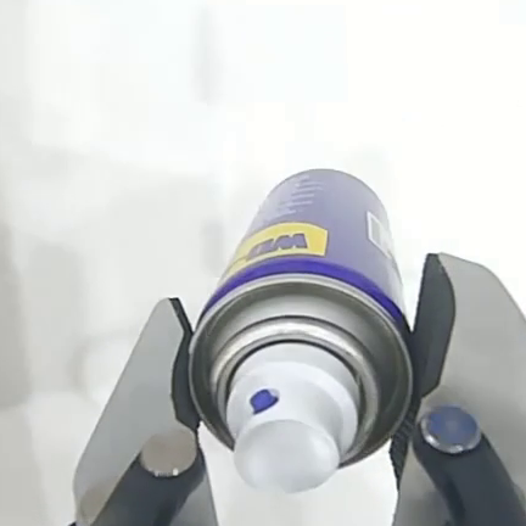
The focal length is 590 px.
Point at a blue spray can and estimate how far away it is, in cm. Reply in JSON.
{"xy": [302, 369], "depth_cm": 8.6}
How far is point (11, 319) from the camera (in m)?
0.30
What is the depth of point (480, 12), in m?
0.25
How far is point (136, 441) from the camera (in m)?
0.09
